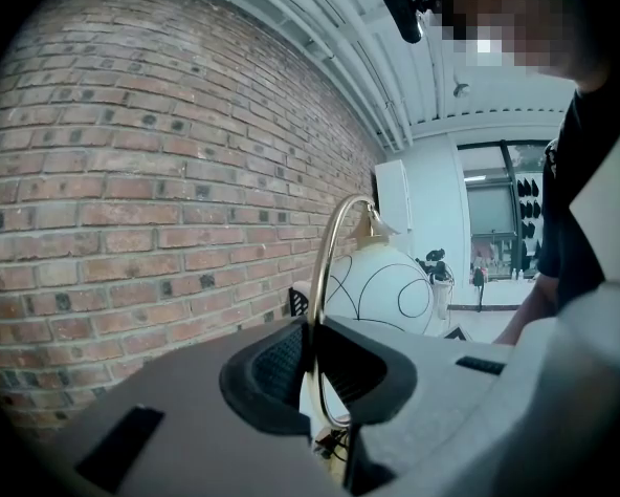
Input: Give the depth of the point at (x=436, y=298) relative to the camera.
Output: approx. 109.1 cm
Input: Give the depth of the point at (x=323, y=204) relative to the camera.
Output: approx. 77.1 cm
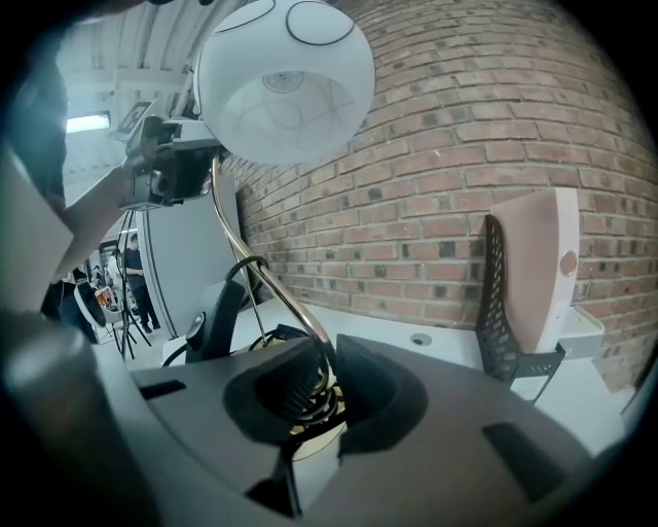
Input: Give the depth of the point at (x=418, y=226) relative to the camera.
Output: approx. 37.5 cm
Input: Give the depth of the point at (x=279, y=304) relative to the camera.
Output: approx. 73.8 cm
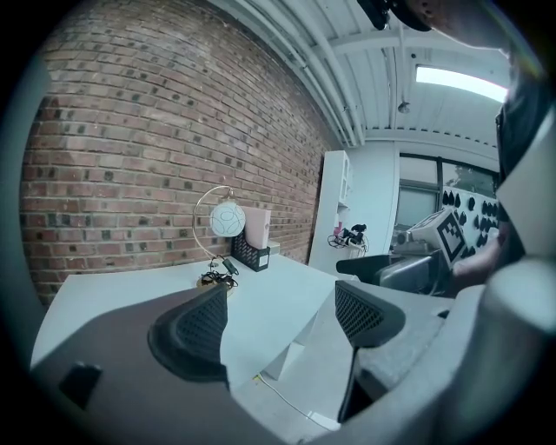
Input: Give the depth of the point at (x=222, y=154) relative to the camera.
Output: approx. 64.6 cm
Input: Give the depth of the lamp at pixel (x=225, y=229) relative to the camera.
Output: approx. 42.4 cm
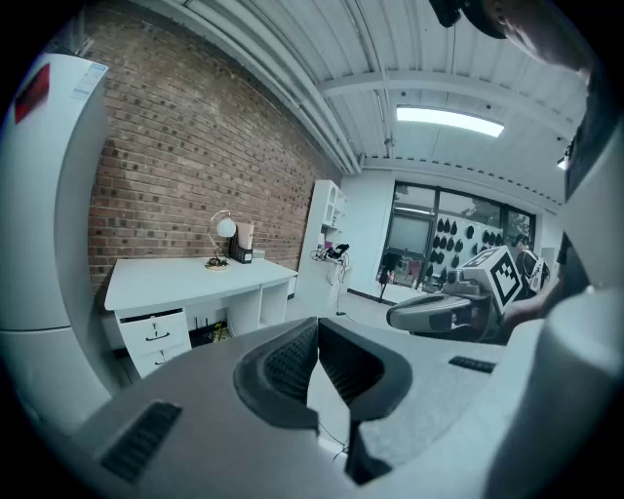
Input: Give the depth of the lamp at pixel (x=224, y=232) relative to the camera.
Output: approx. 89.1 cm
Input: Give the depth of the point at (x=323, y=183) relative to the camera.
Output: approx. 204.9 cm
